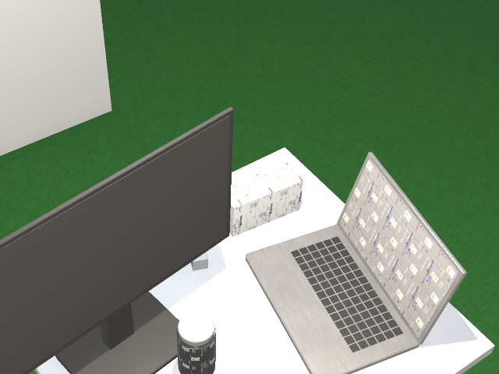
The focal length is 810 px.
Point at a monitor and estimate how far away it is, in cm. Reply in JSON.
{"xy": [115, 260], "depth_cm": 134.0}
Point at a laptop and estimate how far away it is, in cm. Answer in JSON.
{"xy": [360, 280], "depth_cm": 164.3}
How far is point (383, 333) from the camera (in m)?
1.556
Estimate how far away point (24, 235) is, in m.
1.145
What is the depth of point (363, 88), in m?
3.277
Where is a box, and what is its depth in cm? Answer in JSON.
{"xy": [264, 198], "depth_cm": 169.1}
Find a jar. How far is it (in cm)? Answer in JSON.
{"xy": [196, 344], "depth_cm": 139.2}
